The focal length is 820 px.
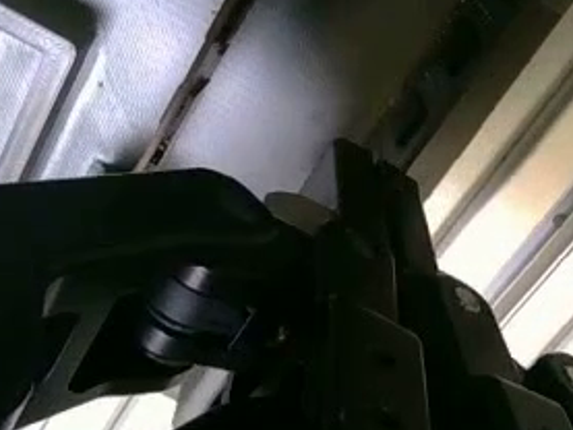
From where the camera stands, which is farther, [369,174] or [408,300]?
[369,174]

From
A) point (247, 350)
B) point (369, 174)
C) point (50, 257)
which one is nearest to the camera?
point (50, 257)

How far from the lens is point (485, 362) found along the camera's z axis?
102 mm

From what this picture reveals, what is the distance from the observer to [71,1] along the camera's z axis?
0.495 feet

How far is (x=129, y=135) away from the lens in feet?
0.53

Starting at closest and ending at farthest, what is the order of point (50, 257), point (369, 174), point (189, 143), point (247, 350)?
point (50, 257) → point (247, 350) → point (369, 174) → point (189, 143)

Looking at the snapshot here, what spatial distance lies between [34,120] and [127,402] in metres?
0.08

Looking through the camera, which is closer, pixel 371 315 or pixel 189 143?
pixel 371 315

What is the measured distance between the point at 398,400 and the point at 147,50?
0.09 metres

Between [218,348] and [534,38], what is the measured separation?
0.09 metres

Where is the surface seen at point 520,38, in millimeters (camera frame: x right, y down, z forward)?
(44, -33, 151)

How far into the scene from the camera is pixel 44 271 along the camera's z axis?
0.09 meters

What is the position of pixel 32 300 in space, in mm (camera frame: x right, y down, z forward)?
(-25, 8, 82)

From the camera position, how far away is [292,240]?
113 millimetres

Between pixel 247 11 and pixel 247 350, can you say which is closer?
pixel 247 350

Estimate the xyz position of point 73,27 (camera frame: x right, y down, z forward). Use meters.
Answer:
(-0.038, -0.034, 0.149)

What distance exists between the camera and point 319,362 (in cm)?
8.8

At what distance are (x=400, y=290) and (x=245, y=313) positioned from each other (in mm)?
23

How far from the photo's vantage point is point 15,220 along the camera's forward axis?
90 millimetres

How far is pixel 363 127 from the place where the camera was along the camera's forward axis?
15.8cm

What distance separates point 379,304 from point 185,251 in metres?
0.03

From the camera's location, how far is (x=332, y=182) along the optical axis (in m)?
0.14
